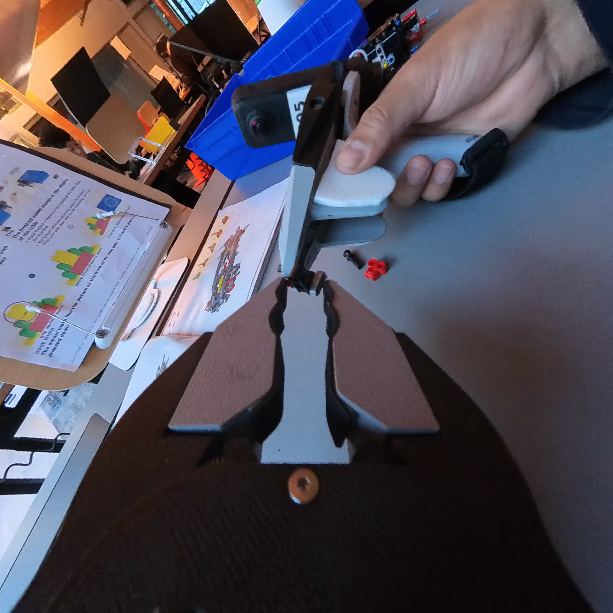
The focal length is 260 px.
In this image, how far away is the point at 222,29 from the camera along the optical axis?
2383 mm

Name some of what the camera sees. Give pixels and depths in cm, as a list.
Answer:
- table (497,331): 13.8 cm
- blue bin (298,49): 45.1 cm
- red connector (376,268): 19.9 cm
- loose black pin (352,258): 22.1 cm
- booklet (232,265): 35.6 cm

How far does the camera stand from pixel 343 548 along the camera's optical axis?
0.04 meters

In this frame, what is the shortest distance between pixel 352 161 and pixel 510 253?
10.8cm

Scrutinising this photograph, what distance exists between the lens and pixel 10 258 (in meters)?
0.34

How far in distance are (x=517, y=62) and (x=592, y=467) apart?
0.19m

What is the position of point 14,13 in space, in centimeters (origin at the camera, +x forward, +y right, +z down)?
(370.0, -420.0, -421.4)

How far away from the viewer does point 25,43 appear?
13.507 feet

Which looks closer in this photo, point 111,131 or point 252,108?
point 252,108

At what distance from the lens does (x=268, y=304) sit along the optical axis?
10.9 centimetres

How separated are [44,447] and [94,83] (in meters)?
1.99

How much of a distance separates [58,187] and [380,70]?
1.543 feet

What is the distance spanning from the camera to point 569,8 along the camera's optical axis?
0.13 metres

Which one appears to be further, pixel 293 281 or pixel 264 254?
pixel 264 254

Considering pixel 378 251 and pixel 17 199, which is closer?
pixel 378 251

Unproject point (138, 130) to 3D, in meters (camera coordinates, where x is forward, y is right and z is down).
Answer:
(1.668, -1.092, -1.144)

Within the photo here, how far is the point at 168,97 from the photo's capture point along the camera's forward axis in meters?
3.65

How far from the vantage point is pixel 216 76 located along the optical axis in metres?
3.47
